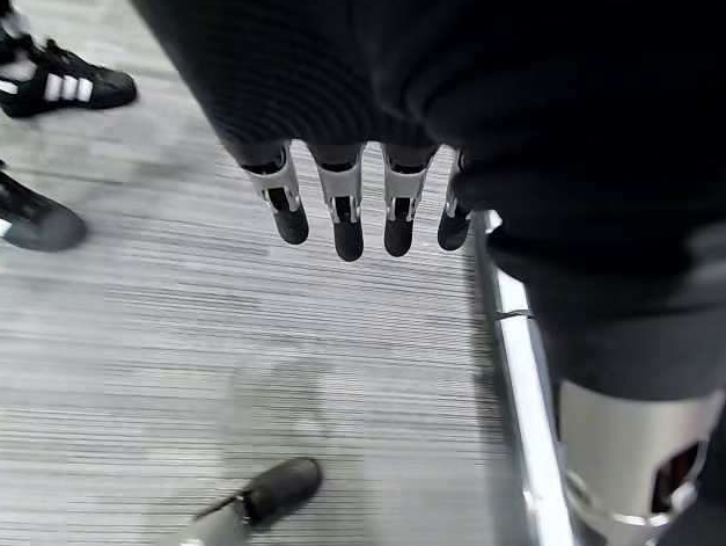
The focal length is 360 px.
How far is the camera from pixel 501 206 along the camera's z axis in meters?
0.066

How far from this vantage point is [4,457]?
464 mm

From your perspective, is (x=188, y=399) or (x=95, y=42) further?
(x=95, y=42)

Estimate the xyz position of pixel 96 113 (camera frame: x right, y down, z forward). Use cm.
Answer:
(-49.9, -29.9, 71.4)

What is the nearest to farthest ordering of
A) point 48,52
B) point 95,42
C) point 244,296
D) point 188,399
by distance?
point 188,399, point 244,296, point 48,52, point 95,42

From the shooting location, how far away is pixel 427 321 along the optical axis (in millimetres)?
645

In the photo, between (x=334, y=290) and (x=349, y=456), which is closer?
(x=349, y=456)

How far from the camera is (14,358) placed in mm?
511

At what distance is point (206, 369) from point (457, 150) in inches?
22.36

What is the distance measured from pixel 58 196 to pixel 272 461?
55.8cm

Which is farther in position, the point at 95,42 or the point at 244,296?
the point at 95,42

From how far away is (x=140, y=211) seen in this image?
63.7cm

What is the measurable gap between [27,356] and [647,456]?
0.698 meters

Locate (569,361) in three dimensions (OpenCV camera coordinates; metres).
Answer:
(0.040, 0.017, 0.069)

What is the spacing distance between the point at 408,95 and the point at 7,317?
0.708m

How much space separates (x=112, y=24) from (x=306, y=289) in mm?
756

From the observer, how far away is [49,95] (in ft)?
2.217

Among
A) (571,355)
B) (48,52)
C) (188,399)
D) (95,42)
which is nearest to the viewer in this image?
(571,355)

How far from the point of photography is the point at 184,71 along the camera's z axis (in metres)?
0.073

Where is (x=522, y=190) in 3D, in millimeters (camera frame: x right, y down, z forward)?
(27, -14, 61)

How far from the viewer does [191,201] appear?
2.176 ft

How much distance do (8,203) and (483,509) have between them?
82.7 centimetres

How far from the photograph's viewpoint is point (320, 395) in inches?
22.05
